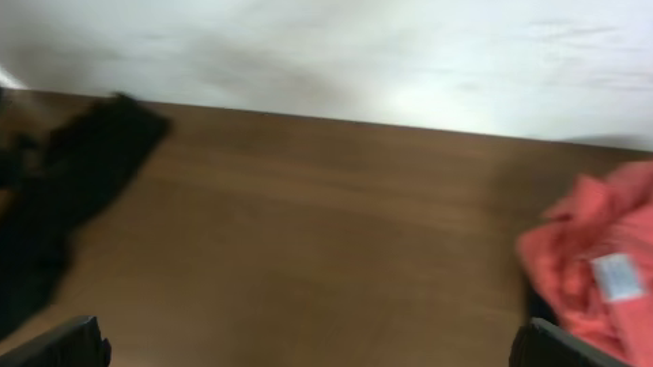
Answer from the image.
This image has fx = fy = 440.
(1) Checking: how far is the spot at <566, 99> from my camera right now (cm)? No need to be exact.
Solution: 52 centimetres.
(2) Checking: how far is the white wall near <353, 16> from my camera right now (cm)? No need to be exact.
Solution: 50 centimetres.
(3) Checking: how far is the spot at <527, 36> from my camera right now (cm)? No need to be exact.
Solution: 46 centimetres.
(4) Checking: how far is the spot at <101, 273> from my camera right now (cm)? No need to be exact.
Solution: 68 centimetres.
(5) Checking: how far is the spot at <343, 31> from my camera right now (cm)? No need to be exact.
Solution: 53 centimetres.
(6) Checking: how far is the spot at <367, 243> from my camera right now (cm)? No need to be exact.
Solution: 59 centimetres.
